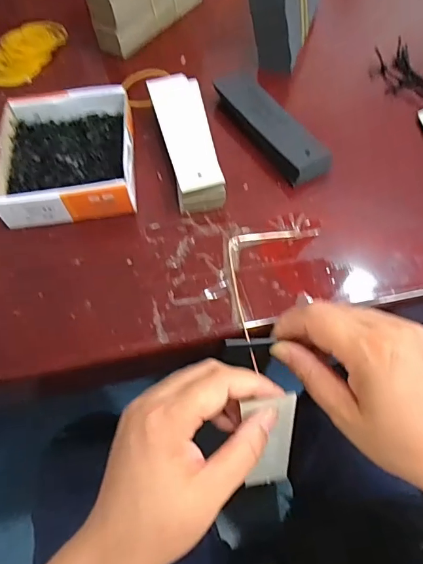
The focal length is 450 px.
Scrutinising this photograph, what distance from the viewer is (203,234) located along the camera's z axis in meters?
0.325

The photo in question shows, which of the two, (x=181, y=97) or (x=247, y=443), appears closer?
(x=247, y=443)

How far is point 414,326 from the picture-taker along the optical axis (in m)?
0.247

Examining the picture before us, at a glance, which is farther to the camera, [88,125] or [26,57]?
[26,57]

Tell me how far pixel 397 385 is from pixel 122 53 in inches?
15.45

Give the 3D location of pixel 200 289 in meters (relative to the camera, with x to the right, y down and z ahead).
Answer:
(-0.008, 0.005, 0.302)

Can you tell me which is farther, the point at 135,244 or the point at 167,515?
the point at 135,244

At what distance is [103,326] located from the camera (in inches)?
11.43

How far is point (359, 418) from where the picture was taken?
23.6 centimetres

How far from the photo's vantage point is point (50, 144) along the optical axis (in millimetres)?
362

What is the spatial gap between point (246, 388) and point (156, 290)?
9.9cm

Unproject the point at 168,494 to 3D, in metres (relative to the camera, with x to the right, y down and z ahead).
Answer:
(-0.021, 0.104, 0.218)

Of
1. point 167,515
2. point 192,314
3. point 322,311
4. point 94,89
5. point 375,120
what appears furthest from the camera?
point 375,120

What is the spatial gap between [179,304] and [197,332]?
2.3cm

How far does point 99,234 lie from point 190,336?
0.110m

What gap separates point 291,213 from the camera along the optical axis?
1.083ft

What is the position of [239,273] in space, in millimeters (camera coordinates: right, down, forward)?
(20, -6, 307)

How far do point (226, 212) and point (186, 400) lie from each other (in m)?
0.158

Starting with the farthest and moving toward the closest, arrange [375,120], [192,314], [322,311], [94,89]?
1. [375,120]
2. [94,89]
3. [192,314]
4. [322,311]

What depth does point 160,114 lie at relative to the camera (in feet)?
1.173

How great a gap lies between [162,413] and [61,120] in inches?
10.87

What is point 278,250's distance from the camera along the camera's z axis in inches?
12.41

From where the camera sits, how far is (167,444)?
0.722ft
